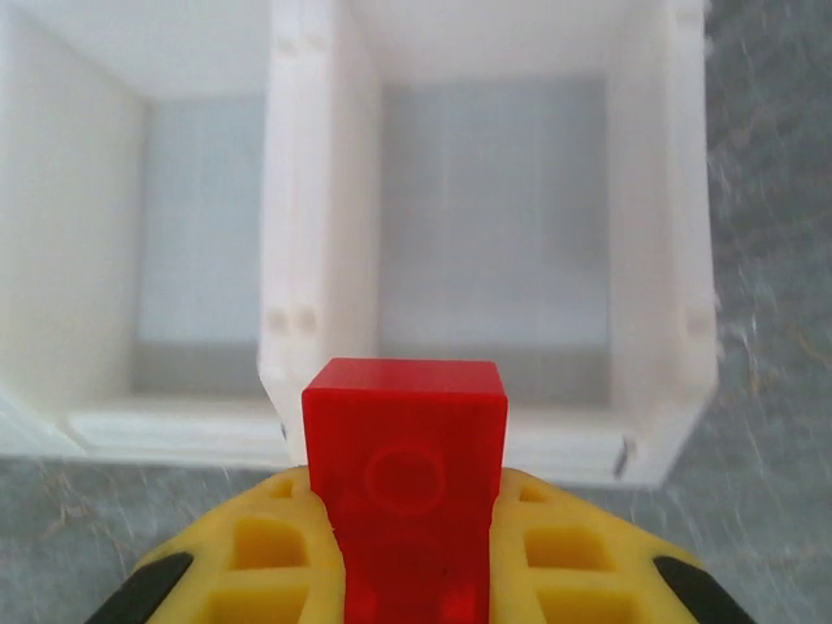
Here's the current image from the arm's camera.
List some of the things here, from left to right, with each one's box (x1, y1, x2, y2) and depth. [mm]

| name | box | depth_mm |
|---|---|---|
| white plastic bin | [0, 0, 289, 465] | 251 |
| white plastic bin | [260, 0, 716, 484] | 223 |

